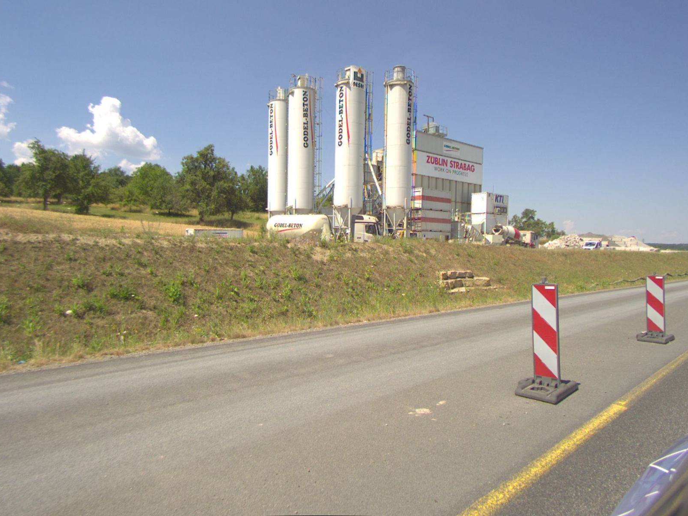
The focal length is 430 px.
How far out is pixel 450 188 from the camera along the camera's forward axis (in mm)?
63187

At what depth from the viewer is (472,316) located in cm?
1105

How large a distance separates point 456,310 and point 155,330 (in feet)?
25.9

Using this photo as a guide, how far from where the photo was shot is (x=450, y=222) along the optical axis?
57234mm

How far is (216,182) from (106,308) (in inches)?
2279

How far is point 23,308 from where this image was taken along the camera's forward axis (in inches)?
328

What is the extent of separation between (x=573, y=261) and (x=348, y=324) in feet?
94.9

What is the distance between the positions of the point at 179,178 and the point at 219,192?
22.7 ft

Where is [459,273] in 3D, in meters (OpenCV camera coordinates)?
(5.58, 0.73, 21.02)

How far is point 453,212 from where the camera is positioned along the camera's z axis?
63614 mm

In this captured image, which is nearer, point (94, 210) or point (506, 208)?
point (506, 208)

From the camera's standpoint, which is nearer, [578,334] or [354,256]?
[578,334]

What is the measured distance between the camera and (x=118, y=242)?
450 inches

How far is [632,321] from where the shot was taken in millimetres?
10326

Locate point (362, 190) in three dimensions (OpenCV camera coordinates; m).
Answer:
(1.78, -6.45, 42.34)

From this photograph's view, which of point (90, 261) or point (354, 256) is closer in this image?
point (90, 261)

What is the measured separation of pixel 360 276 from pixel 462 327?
716cm

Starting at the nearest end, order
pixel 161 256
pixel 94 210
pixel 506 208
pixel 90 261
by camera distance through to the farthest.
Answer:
1. pixel 90 261
2. pixel 161 256
3. pixel 506 208
4. pixel 94 210

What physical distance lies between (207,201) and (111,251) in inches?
2199

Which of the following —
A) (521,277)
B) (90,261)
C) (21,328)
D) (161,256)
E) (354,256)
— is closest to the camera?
(21,328)

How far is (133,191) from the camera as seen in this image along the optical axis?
2983 inches

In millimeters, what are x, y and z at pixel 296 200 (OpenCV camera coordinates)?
(-4852, -5755, 43818)

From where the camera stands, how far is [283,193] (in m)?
47.7
